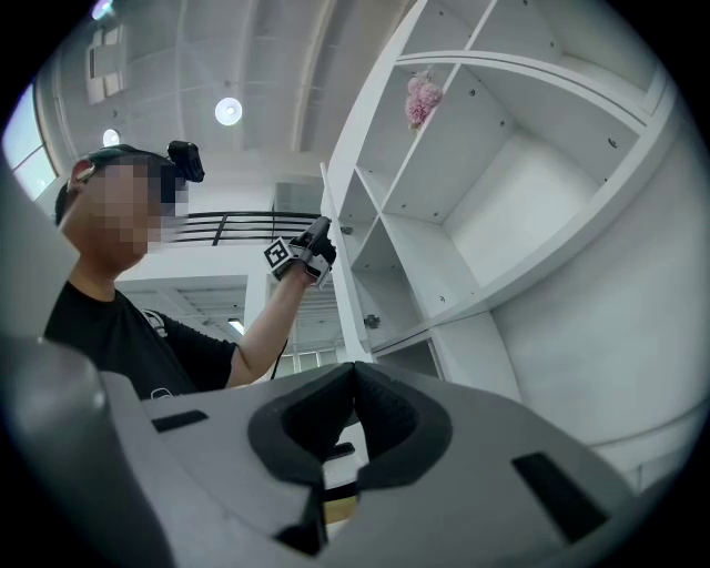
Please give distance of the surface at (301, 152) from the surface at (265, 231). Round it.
Around 2.7 metres

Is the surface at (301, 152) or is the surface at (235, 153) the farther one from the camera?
The surface at (301, 152)

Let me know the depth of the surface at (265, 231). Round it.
Around 2.4 metres

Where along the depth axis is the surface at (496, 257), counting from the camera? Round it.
Around 0.3 metres

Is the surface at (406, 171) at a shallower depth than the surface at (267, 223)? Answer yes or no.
Yes

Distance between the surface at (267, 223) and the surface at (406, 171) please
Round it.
Around 2.7 metres

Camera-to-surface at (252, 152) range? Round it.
Around 3.0 metres

